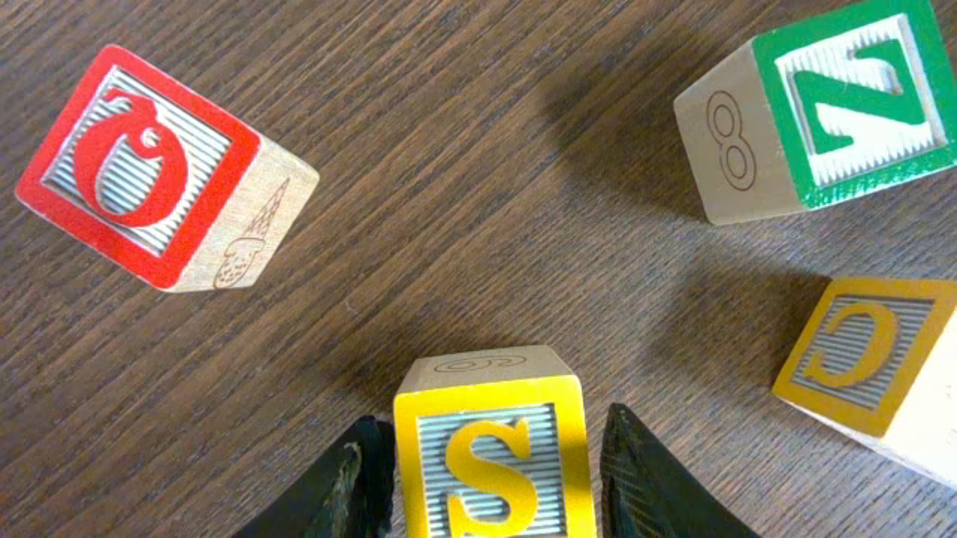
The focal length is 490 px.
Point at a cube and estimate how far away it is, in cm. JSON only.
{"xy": [489, 410], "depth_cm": 7.8}
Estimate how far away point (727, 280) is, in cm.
10.9
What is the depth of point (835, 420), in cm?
8.9
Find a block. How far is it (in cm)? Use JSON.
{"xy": [157, 180], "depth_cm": 7.7}
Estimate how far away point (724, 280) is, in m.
0.109
